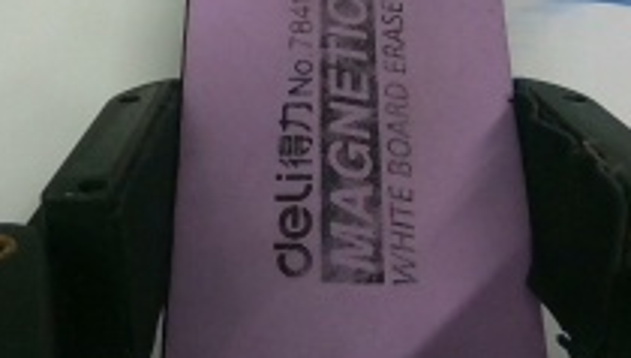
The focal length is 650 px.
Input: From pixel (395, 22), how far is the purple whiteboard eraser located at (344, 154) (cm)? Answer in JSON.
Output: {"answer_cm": 2.1}
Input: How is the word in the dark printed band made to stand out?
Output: Its letters appear in the lighter background colour against a solid dark band.
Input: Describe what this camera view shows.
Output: A purple Deli magnetic whiteboard eraser sits between two black gripper fingers, with its dark printed text running sideways. The background is mostly pale and plain, with a bit of blue at the top right. A shadow falls across the lower right part of the eraser.
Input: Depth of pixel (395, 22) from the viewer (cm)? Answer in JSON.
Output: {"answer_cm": 9.2}
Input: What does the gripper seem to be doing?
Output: Gripping a whiteboard eraser
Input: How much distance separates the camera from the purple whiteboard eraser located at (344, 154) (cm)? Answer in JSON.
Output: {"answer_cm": 8.7}
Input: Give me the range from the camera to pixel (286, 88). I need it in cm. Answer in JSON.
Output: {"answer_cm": 8.9}
